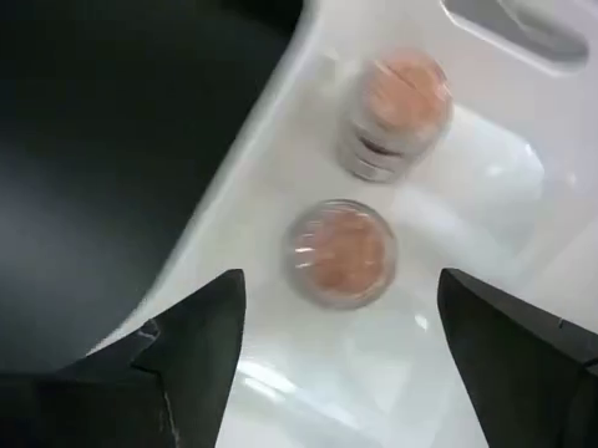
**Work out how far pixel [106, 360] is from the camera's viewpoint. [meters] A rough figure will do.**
0.06m.

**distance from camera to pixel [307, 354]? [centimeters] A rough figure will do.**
19cm.

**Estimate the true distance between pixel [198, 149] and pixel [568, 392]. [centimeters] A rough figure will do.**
18cm.

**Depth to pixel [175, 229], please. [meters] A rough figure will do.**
0.20m.

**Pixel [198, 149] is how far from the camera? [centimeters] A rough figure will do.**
21cm.

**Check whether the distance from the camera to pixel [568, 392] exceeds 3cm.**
Yes.

